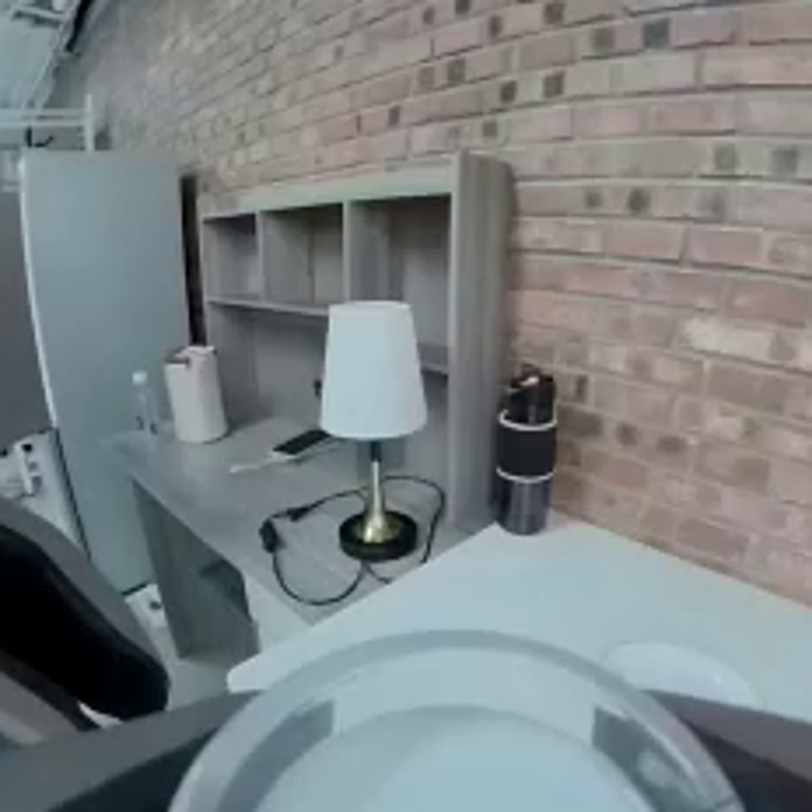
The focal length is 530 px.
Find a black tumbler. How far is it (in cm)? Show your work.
Position in the image: (530, 397)
Opposite edges: (521, 533), (531, 369)
Span in pixels = √((531 - 521)² + (533 - 369)²) = 164 px
Real span ≈ 26.4 cm
Depth = focal length · real span / span in pixels = 530 · 26.4 / 164 = 85.3 cm
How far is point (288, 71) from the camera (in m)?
1.130
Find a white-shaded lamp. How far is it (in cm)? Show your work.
Position in the image: (376, 390)
Opposite edges: (327, 430), (414, 430)
Span in pixels = 414 - 327 = 87 px
Real span ≈ 12.2 cm
Depth = focal length · real span / span in pixels = 530 · 12.2 / 87 = 74.3 cm
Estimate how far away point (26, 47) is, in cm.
220.8
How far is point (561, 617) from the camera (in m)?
0.662
